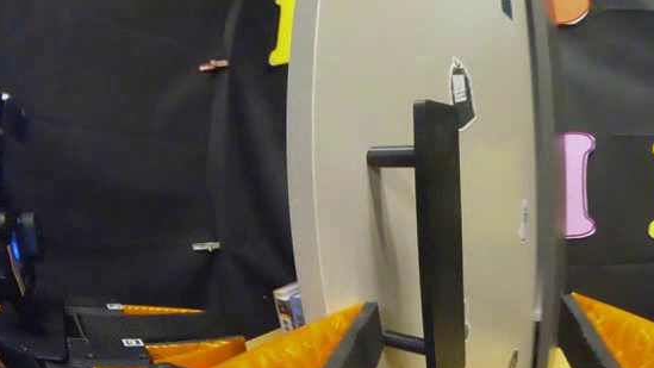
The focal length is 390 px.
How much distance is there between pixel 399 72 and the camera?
180 millimetres

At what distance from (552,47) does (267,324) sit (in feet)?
4.688

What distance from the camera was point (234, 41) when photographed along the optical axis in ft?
4.340

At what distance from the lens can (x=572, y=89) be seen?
2.438ft

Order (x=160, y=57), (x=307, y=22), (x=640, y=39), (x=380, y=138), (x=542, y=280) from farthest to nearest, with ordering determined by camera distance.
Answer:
1. (x=160, y=57)
2. (x=640, y=39)
3. (x=542, y=280)
4. (x=380, y=138)
5. (x=307, y=22)

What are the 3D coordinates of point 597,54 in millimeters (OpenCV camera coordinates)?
(638, -353, 695)

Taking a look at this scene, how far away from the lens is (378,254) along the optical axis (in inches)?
6.72

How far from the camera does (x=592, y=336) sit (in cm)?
9.3

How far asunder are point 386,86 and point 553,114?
29.1cm

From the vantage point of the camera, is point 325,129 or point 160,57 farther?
point 160,57

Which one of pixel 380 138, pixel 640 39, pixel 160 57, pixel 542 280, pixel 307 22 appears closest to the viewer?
pixel 307 22

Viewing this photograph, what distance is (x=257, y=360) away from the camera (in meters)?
0.112

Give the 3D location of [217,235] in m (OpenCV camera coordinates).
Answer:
(-0.421, 0.221, 1.392)

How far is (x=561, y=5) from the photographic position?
0.730 metres

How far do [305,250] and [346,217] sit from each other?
0.076 feet

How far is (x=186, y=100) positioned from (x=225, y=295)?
815 mm

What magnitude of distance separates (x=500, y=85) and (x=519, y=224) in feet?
0.503

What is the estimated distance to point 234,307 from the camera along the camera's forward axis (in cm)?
141.8

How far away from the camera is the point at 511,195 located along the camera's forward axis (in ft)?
1.005

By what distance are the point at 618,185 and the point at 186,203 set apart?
1.329 meters

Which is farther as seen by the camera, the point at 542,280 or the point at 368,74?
the point at 542,280

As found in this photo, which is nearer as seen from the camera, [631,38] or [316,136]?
[316,136]

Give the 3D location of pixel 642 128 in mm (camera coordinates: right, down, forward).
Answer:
(718, -129, 647)
